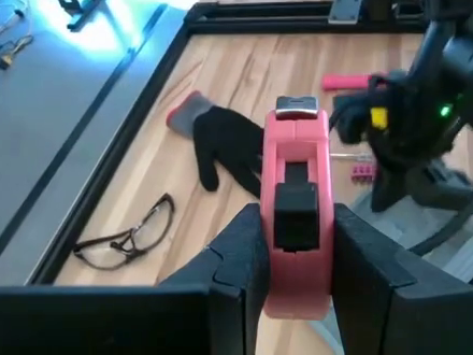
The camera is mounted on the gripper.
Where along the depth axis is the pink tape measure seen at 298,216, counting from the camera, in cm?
9.0 cm.
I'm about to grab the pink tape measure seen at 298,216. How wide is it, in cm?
roughly 1.9 cm
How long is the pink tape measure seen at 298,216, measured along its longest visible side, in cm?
Around 6.8 cm, longest side.
